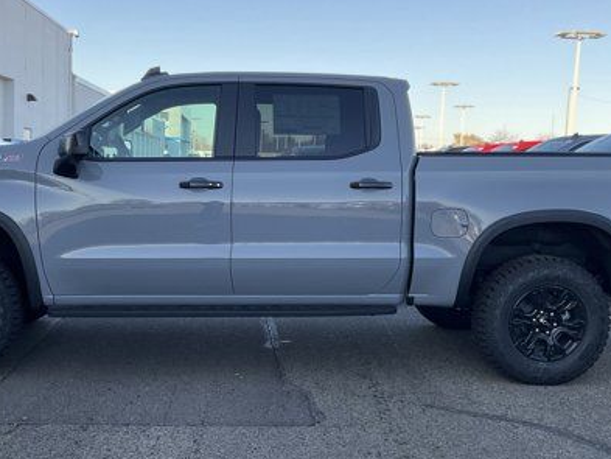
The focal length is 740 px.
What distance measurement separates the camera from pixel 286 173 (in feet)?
16.3

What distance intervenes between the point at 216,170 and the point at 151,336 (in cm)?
202

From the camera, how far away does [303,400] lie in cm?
475

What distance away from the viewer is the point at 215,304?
5.01m

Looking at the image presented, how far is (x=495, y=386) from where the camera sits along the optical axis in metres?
5.19

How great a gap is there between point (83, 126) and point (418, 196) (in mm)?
2275

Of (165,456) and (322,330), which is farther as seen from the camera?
(322,330)

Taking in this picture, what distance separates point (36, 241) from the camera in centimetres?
480

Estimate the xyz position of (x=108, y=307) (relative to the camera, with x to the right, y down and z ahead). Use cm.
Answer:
(-133, 52, 494)

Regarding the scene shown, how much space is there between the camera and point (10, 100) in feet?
76.3

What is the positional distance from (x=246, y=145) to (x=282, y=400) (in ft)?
5.57

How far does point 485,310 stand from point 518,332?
0.97ft

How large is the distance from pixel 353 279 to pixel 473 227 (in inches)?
34.1

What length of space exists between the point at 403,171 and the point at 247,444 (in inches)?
82.7

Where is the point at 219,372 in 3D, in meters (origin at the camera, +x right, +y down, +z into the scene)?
(-0.61, 1.02, 5.28)

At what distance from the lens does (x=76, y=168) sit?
480cm

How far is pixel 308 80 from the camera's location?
205 inches

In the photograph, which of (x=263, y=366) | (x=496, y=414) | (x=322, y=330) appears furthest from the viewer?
(x=322, y=330)

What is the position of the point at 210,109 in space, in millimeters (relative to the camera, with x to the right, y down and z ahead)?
(-650, -818, 5077)

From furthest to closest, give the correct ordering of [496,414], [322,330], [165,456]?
[322,330]
[496,414]
[165,456]

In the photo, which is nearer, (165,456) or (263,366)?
(165,456)

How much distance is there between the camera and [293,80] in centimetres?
520
